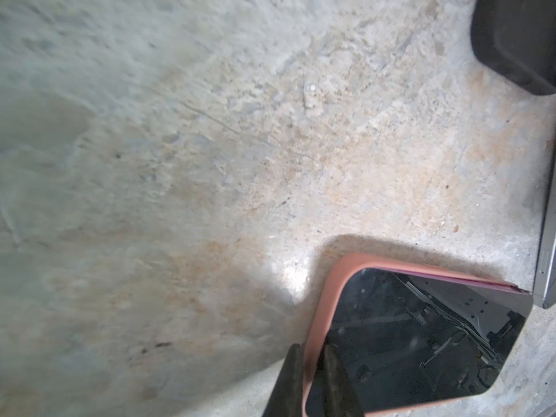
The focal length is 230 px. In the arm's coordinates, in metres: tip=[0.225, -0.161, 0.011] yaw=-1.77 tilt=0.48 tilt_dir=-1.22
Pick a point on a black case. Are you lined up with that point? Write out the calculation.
Black case: at (526, 33)
Going straight down, the gripper lands at: (305, 357)
Gap right in the image ≈ 0.114 m
Gap up in the image ≈ 0.127 m
Image right, in the arm's axes = (cos(yaw), sin(yaw)) = (cos(-1.77), sin(-1.77)) = (-0.198, -0.980)
Image up, in the arm's axes = (-sin(yaw), cos(yaw)) = (0.980, -0.198)
Move = gap right × image right + gap up × image up = 0.114 × (-0.198, -0.980) + 0.127 × (0.980, -0.198) = (0.102, -0.137) m
Target = tip + move = (0.225, -0.161) + (0.102, -0.137) = (0.327, -0.298) m
Distance to move = √(0.102² + (-0.137)²) = 0.171 m
Lined up (within 0.02 m)? 0.171 ≥ 0.02, so no
